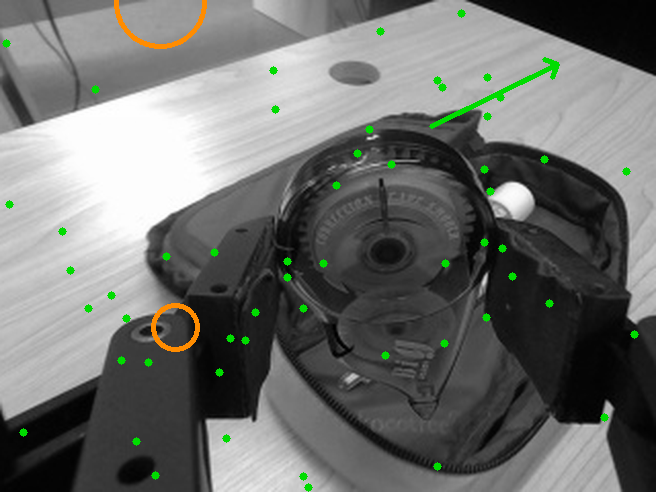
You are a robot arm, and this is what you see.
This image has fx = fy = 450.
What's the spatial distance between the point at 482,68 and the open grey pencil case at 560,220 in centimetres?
22.9 cm
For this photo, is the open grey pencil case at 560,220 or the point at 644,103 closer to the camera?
The open grey pencil case at 560,220
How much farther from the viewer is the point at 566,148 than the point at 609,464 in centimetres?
16.3 cm
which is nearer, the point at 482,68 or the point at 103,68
The point at 482,68
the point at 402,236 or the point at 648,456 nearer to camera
The point at 648,456
